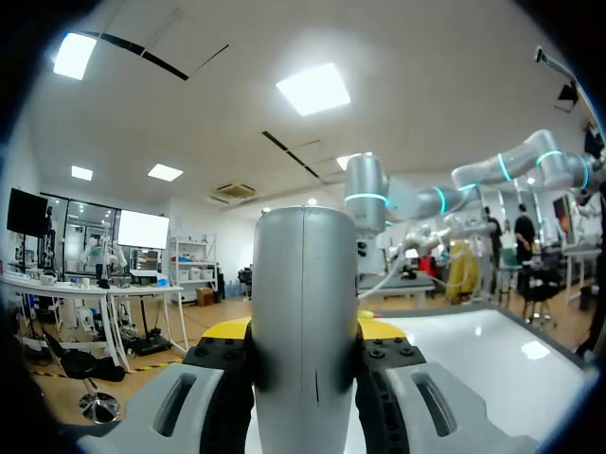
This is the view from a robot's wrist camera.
Give an estimate of the distance between point (273, 82) and point (208, 129). (Unit: meters) Number only.
1.09
Is it point (343, 113) or point (252, 94) that's closer to the camera?
point (252, 94)
Depth reading at point (383, 81) (meters)? Number only.
1.50
